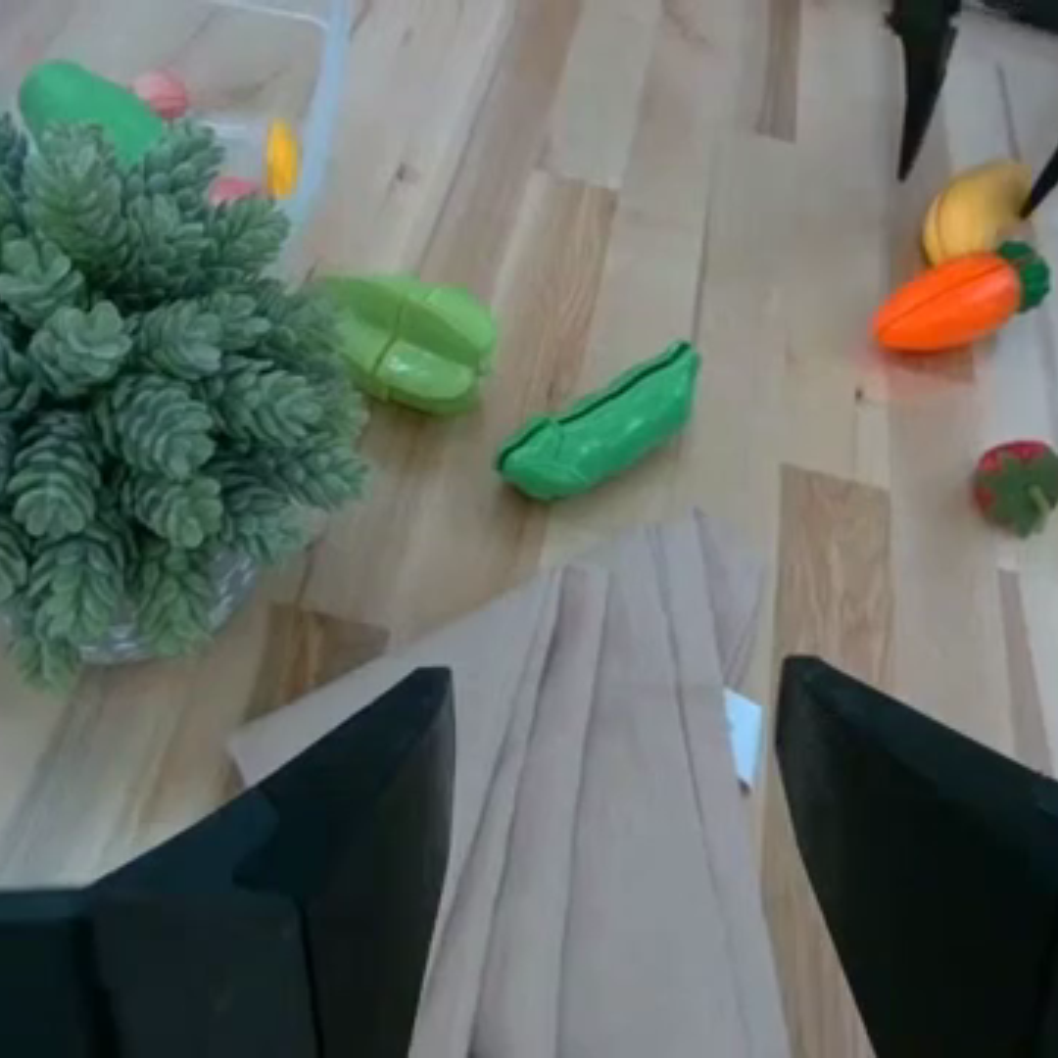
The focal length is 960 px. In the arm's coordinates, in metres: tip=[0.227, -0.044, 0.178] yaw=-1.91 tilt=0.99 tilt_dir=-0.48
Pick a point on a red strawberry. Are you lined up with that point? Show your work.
Red strawberry: at (1021, 480)
Going straight down, the gripper lands at: (423, 1003)
Error right in the picture ≈ 0.218 m
Error up in the picture ≈ 0.186 m
Picture right, in the arm's axes = (cos(yaw), sin(yaw)) = (cos(-1.91), sin(-1.91)) = (-0.333, -0.943)
Picture up, in the arm's axes = (-sin(yaw), cos(yaw)) = (0.943, -0.333)
Move = error right * picture right + error up * picture up = 0.218 * (-0.333, -0.943) + 0.186 * (0.943, -0.333) = (0.103, -0.268) m
Goal = tip + move = (0.227, -0.044) + (0.103, -0.268) = (0.330, -0.312) m
Distance to move = sqrt(0.103^2 + (-0.268)^2) = 0.287 m
Lined up (within 0.02 m)? 0.287 >= 0.02, so no
